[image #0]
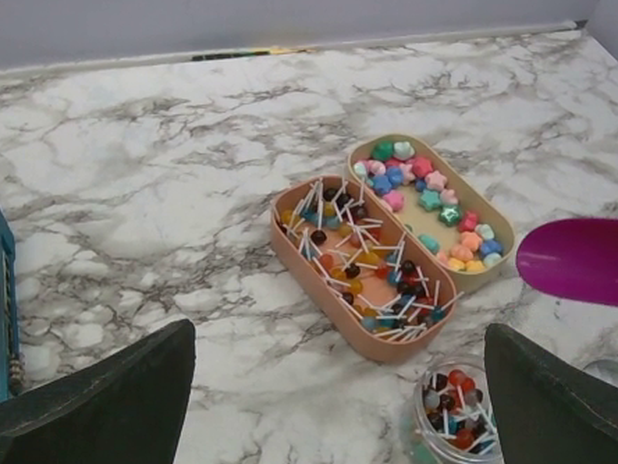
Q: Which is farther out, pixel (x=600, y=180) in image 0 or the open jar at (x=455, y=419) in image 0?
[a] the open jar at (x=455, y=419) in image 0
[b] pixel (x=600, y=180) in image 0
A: [b] pixel (x=600, y=180) in image 0
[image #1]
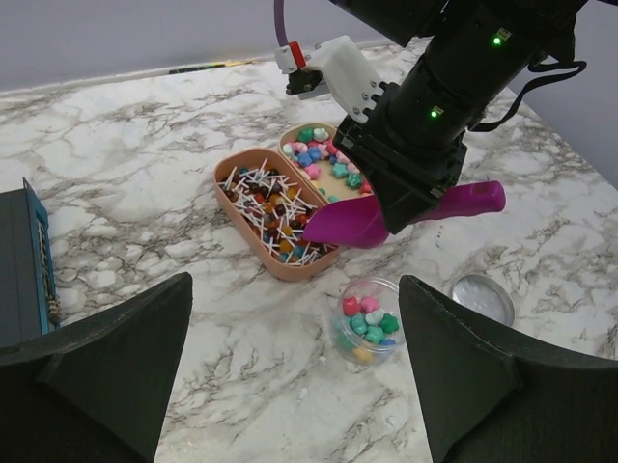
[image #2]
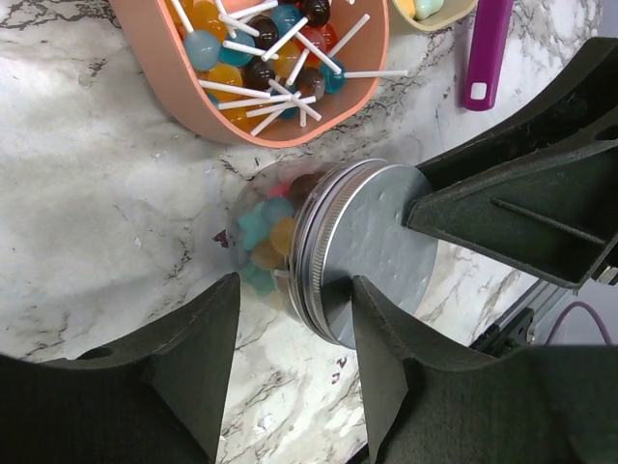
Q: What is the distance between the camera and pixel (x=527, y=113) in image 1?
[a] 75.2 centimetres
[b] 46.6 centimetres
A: [a] 75.2 centimetres
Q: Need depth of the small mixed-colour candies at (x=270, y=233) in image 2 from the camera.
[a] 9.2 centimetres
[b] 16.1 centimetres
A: [b] 16.1 centimetres
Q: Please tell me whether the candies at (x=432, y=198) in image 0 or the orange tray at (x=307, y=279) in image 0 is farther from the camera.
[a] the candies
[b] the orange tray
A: [a] the candies
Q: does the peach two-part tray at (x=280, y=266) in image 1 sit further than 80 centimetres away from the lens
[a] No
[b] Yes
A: [a] No
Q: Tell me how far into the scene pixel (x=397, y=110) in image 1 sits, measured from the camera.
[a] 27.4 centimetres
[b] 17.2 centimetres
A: [a] 27.4 centimetres
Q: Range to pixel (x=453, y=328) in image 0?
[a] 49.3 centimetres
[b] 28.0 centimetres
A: [a] 49.3 centimetres
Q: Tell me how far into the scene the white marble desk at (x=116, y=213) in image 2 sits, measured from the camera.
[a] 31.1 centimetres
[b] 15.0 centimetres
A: [b] 15.0 centimetres
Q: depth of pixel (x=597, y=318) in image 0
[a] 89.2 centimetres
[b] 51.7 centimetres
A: [b] 51.7 centimetres
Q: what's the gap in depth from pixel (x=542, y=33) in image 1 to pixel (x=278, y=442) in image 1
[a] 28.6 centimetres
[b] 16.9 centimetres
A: [b] 16.9 centimetres
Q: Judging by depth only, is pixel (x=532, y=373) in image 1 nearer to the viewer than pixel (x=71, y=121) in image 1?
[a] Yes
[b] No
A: [a] Yes
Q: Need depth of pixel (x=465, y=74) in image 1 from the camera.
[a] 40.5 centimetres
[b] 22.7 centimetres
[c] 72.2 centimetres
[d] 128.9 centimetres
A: [b] 22.7 centimetres
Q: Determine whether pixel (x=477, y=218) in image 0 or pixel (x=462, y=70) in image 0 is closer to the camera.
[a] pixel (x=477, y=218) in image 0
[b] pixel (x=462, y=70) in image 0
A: [a] pixel (x=477, y=218) in image 0
